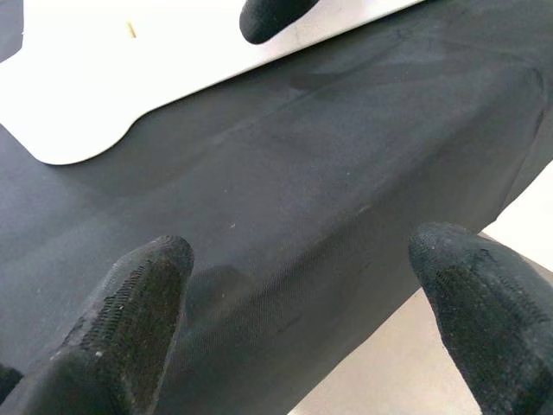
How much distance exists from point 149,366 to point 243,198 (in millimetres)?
94

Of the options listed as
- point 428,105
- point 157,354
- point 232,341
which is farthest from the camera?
point 428,105

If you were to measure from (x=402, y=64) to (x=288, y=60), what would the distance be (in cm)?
6.8

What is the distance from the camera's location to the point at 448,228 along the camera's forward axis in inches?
3.65

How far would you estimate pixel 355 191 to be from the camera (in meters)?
0.155

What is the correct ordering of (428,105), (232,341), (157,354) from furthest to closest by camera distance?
1. (428,105)
2. (232,341)
3. (157,354)

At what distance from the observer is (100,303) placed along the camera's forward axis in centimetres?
6.5

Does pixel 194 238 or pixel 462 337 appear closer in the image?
pixel 462 337

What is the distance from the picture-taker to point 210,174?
166mm

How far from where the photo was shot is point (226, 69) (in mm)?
205

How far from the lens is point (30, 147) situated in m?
0.185

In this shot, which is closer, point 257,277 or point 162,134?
point 257,277

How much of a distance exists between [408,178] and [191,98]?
125 mm

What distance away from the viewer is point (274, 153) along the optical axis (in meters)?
0.171

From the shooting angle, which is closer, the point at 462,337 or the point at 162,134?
the point at 462,337

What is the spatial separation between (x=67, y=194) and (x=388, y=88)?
0.565 feet

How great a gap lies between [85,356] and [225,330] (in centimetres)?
7.4

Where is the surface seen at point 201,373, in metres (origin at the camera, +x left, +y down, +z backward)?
(0.027, 0.059, -0.124)

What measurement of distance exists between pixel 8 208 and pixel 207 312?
0.113 m

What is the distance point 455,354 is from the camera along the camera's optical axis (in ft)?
0.260

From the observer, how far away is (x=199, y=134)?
7.21 inches

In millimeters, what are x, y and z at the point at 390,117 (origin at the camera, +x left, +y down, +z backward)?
(-56, -46, -180)

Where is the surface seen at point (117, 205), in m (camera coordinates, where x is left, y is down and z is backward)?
(0.072, -0.001, -0.157)
